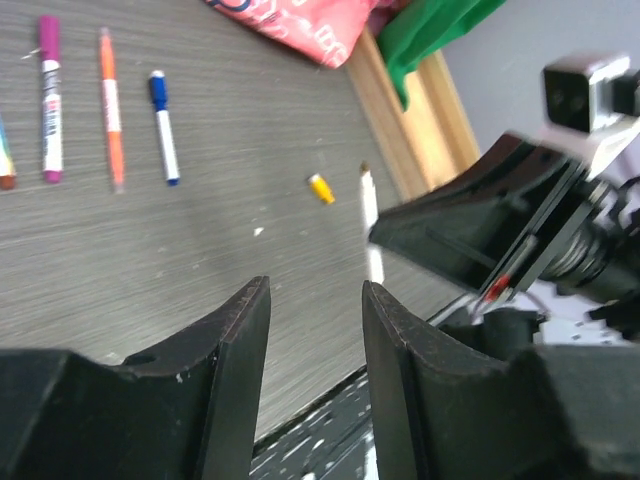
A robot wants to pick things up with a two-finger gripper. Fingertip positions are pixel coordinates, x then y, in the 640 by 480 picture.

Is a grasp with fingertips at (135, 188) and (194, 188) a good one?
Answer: No

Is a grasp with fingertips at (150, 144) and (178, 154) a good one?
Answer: Yes

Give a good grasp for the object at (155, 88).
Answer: [[136, 123], [185, 123]]

